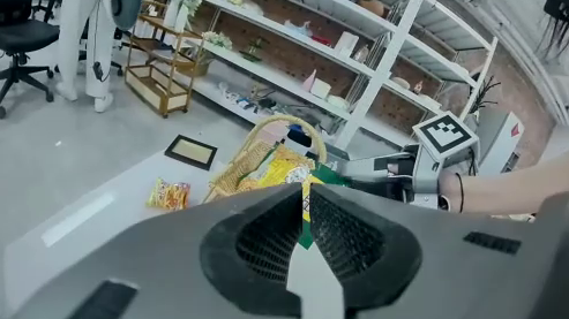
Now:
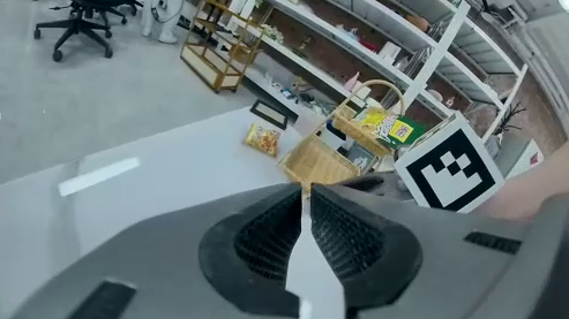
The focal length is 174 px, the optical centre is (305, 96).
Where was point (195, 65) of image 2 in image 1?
[140, 90]
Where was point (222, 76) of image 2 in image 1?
[166, 99]
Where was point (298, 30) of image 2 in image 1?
[250, 31]
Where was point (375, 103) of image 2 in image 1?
[338, 100]
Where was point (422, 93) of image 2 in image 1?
[387, 83]
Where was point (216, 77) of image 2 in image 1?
[160, 101]
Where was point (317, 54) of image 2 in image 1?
[273, 55]
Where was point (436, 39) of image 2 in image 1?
[396, 23]
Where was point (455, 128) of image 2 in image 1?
moved
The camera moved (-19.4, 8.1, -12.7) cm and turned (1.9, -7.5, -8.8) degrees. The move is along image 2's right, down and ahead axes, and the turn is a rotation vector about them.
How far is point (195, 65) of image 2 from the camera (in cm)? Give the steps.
Match in image 1: (140, 90)
Lens distortion: too large to triangulate
Estimated depth ≈ 144.5 cm
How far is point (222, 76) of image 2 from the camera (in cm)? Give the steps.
Match in image 1: (166, 99)
Lens distortion: too large to triangulate
Estimated depth ≈ 135.8 cm
